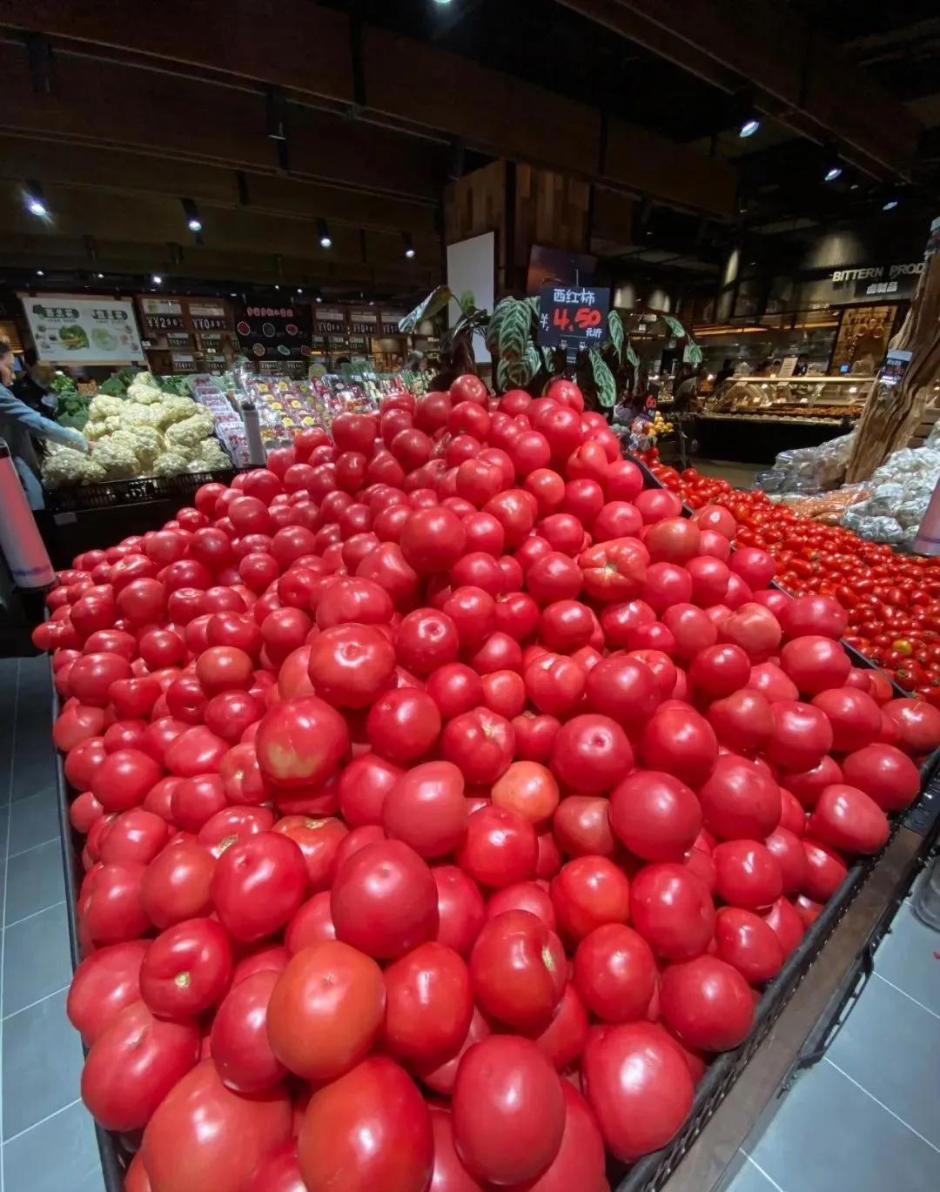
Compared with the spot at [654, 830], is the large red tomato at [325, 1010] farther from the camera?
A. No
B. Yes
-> A.
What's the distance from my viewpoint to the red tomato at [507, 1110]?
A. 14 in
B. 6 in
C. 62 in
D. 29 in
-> A.
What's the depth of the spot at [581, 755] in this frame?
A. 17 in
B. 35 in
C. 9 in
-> A.
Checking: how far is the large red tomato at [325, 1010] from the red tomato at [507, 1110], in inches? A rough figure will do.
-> 5 in
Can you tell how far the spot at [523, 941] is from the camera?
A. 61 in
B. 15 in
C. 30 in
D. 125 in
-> B.
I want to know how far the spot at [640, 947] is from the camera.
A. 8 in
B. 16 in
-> B.
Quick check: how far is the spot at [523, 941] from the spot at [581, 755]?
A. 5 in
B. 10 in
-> A.
